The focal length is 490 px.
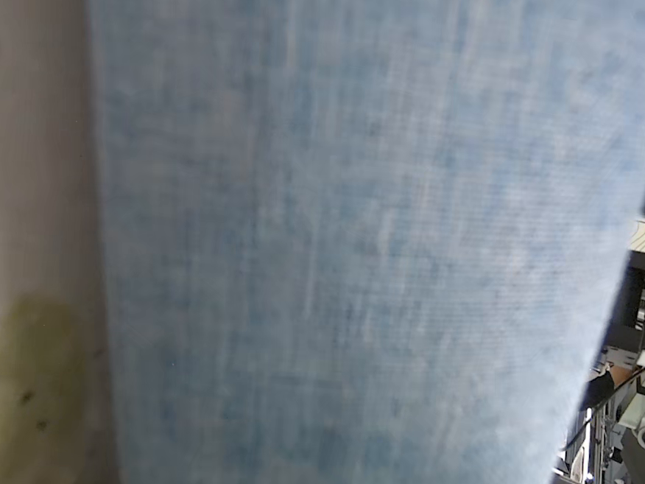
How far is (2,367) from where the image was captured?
57 mm

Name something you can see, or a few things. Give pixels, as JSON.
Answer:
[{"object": "eyeglass case", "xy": [362, 190]}]

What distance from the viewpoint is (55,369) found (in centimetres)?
6.4

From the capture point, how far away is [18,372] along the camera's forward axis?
2.34 inches

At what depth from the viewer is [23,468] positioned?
0.06 meters

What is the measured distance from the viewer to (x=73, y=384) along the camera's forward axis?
2.67 inches
